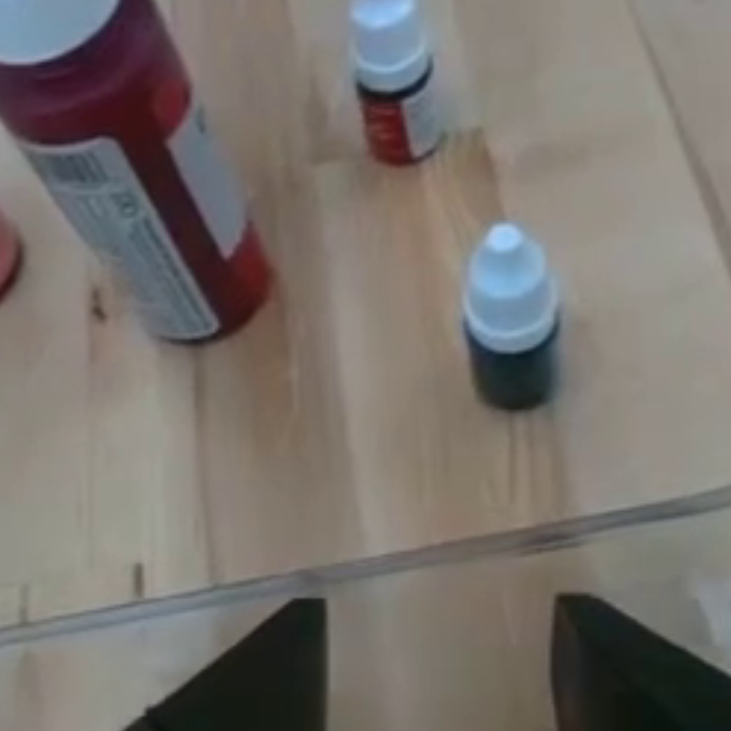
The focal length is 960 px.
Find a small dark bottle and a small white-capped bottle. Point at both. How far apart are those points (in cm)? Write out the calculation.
Small dark bottle: at (514, 310), depth ≈ 17.6 cm
Small white-capped bottle: at (402, 113), depth ≈ 22.6 cm
Gap in the image plane ≈ 5.9 cm
Depth gap = 22.6 − 17.6 = 5.0 cm
Straight-line distance = √(gap in the image plane² + depth gap²) = √(5.9² + 5.0²) = 7.7 cm
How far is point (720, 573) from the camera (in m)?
0.184
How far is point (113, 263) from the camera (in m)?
0.205
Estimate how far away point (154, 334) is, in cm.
22.9
